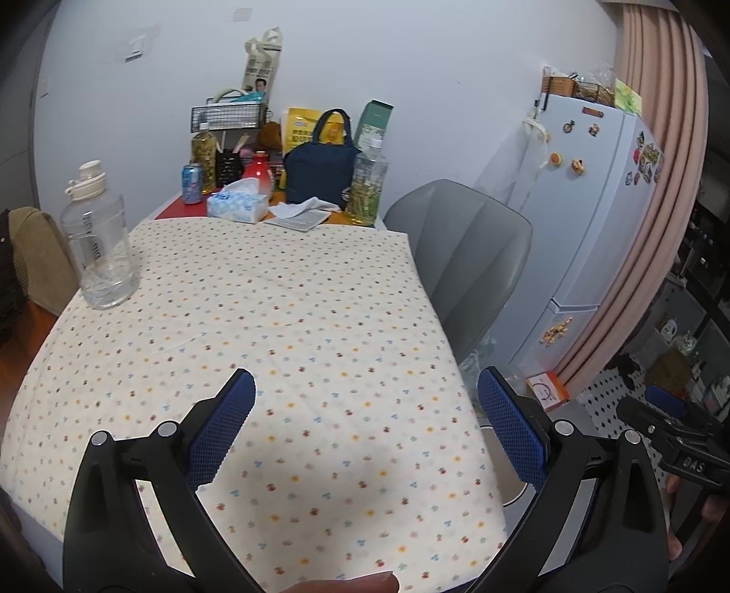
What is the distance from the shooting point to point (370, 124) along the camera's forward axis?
0.883 meters

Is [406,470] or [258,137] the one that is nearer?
[406,470]

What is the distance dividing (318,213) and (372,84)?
59.3cm

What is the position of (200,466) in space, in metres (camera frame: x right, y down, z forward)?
(-0.049, 0.052, 0.061)

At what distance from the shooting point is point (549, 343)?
1.089 m

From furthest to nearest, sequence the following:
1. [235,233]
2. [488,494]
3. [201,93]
[201,93], [235,233], [488,494]

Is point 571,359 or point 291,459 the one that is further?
point 571,359

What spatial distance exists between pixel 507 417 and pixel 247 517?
0.242 meters

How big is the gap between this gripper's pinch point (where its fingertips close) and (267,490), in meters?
0.191

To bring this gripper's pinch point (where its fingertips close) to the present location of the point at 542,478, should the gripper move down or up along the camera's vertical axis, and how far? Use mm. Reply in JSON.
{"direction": "down", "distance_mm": 18}

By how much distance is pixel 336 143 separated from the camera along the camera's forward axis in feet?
2.655

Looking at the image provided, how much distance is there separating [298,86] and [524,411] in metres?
1.116

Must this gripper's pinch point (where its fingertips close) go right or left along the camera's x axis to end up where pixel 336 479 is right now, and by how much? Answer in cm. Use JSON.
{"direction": "left", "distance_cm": 2.8}

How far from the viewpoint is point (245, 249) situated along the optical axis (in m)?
0.526

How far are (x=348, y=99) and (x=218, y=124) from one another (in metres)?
0.479

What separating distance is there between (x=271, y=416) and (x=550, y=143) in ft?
4.389

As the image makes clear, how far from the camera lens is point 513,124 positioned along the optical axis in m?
0.984

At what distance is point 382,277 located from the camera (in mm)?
542

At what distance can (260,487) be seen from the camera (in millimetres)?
204

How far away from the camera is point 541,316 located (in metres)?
1.025

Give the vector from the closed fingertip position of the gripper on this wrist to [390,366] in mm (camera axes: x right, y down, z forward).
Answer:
(35, 64, 236)

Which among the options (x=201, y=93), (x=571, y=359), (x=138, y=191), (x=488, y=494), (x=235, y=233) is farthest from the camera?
(x=571, y=359)

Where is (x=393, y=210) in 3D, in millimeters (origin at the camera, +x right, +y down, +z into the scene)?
(91, -264, 872)

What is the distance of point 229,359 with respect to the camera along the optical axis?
31.7 cm

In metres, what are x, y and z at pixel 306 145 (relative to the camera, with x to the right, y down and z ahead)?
(-0.162, -0.406, 0.691)

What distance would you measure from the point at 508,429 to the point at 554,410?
162.3cm

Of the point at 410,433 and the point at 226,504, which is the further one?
the point at 410,433
